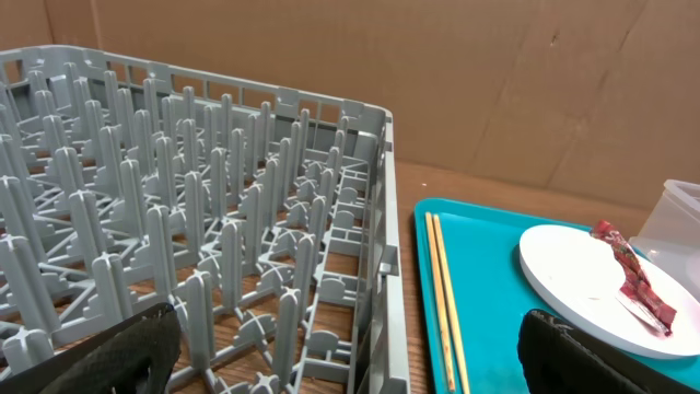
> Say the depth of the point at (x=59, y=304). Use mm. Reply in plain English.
The camera sees the point at (x=59, y=304) at a depth of 260 millimetres.
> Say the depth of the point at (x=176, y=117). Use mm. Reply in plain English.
The camera sees the point at (x=176, y=117) at a depth of 480 millimetres.
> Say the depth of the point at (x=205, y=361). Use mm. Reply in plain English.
The camera sees the point at (x=205, y=361) at a depth of 223 millimetres.
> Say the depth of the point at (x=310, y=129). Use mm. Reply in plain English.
The camera sees the point at (x=310, y=129) at a depth of 527 millimetres.
